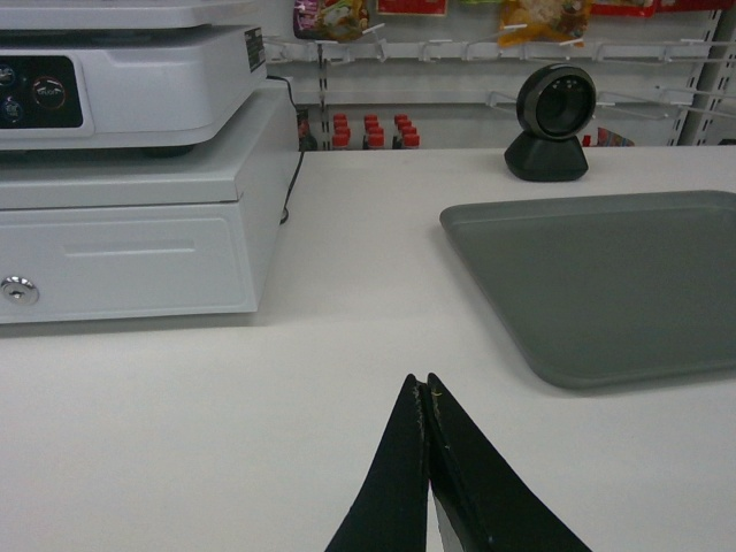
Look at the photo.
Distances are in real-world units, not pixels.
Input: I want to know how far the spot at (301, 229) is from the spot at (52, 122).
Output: 24.9 centimetres
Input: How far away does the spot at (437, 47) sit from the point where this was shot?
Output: 104.9 centimetres
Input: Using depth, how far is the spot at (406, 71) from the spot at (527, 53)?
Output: 27.9 centimetres
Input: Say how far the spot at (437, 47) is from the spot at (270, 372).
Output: 98.4 centimetres
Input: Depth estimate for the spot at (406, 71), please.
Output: 108.7 centimetres
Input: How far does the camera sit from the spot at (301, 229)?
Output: 47.9 centimetres
